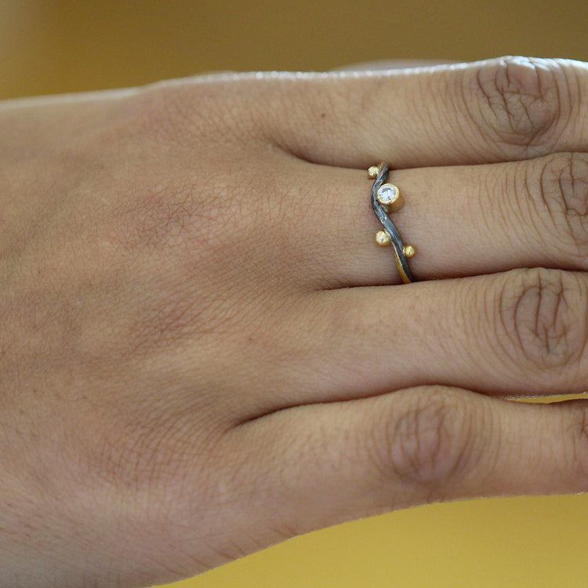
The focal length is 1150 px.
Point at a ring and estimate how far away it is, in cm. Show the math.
Pixel: (380, 210)
Edge pixels: (375, 166), (406, 284)
Apparent size = sqrt((406 - 375)**2 + (284 - 166)**2) = 122 px
Actual size ~ 1.8 cm
Distance = focal length * actual size / apparent size = 1150 * 1.8 / 122 = 17.0 cm
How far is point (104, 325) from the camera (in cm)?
16.8
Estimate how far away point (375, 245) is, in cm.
17.1
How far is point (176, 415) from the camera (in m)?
0.162
